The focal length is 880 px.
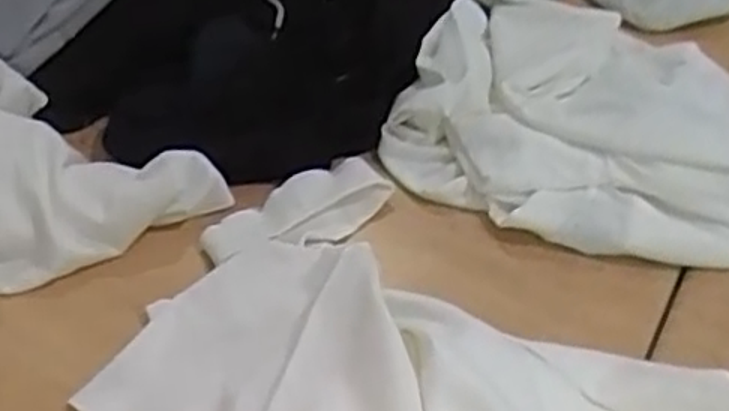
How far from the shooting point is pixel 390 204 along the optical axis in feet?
2.119

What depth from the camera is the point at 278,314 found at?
531 millimetres

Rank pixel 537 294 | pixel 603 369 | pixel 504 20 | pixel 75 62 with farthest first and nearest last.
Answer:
pixel 504 20
pixel 75 62
pixel 537 294
pixel 603 369

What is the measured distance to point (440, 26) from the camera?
757mm

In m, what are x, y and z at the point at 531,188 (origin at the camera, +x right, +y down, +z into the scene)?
(0.119, -0.012, 0.627)

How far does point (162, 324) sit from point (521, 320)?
0.756ft

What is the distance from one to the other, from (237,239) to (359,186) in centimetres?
9.6

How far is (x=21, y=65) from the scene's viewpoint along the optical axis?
0.686 meters

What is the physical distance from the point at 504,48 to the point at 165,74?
29.0cm

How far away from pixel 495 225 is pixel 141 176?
0.832 ft

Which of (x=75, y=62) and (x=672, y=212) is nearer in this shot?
(x=672, y=212)

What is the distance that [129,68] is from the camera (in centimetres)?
70.5

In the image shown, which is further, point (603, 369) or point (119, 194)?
point (119, 194)

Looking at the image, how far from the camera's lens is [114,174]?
0.628 meters

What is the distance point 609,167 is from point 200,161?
0.289 metres

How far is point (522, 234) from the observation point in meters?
0.618

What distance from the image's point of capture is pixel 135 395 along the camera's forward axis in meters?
0.507

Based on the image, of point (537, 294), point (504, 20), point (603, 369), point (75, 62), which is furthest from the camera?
point (504, 20)

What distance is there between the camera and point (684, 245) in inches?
23.66

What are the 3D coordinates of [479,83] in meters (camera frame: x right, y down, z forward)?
(0.092, -0.099, 0.709)

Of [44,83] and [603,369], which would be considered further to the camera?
[44,83]

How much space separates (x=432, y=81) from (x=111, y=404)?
1.118 feet

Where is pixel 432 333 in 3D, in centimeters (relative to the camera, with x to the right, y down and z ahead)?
(3.6, 6.7, 46.4)
